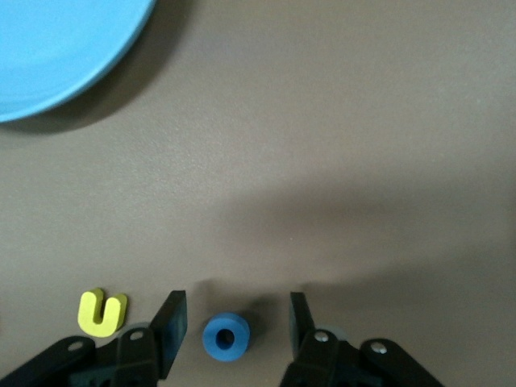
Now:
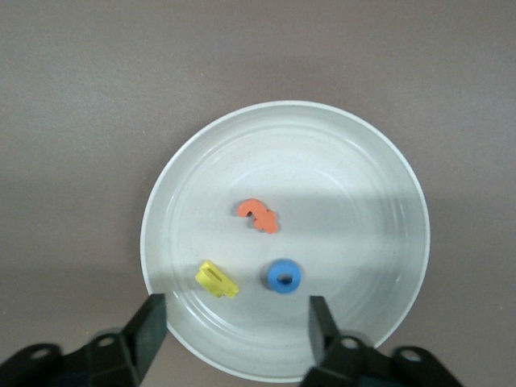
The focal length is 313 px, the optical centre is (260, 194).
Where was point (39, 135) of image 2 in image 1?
[385, 158]
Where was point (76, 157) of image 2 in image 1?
[438, 171]
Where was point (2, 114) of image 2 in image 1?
[336, 148]
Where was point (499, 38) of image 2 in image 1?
out of view
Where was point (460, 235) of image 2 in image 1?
out of view
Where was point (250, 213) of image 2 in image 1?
out of view
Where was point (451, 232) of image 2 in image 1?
out of view
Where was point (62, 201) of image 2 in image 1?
[435, 233]
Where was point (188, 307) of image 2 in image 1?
out of view
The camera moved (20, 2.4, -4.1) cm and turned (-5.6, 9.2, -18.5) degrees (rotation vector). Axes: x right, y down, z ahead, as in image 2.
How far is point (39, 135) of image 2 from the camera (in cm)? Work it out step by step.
In image 1: (385, 158)
Lens distortion: small
Corrected for the turn = (385, 158) rotated by (5.6, -9.2, 18.5) degrees = (341, 162)
Shift in x = 341 - 39 = 302 px
Pixels from centre = 341 - 260 = 81 px
Depth = (focal length * move right - pixels from centre * move ahead) / shift = (313 * 20 - 81 * (-4.1)) / 302 = (6260 - (-332.1)) / 302 = 6592.1 / 302 = 21.8 cm
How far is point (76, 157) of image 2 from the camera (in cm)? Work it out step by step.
In image 1: (438, 171)
Lens distortion: small
Corrected for the turn = (438, 171) rotated by (5.6, -9.2, 18.5) degrees = (381, 189)
Shift in x = 381 - 76 = 305 px
Pixels from centre = 381 - 260 = 121 px
Depth = (focal length * move right - pixels from centre * move ahead) / shift = (313 * 20 - 121 * (-4.1)) / 305 = (6260 - (-496.1)) / 305 = 6756.1 / 305 = 22.2 cm
